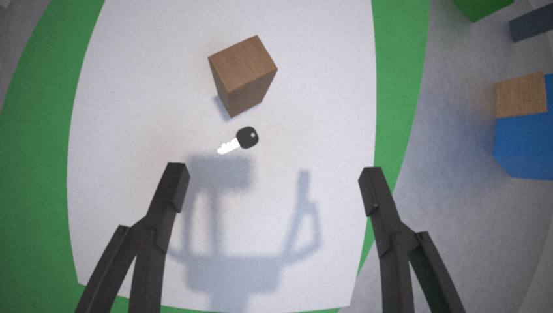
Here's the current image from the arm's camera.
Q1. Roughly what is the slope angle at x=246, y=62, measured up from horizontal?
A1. 0 degrees.

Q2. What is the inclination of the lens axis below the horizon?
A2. 80 degrees.

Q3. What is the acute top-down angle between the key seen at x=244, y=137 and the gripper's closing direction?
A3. 27 degrees.

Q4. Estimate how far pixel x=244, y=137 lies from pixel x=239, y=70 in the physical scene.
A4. 10.0 cm.

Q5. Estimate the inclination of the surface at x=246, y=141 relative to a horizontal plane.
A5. 0 degrees.

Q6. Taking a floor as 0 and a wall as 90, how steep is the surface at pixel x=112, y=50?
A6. 0 degrees.

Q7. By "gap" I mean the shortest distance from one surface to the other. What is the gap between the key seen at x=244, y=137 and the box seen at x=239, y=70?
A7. 1.4 cm.

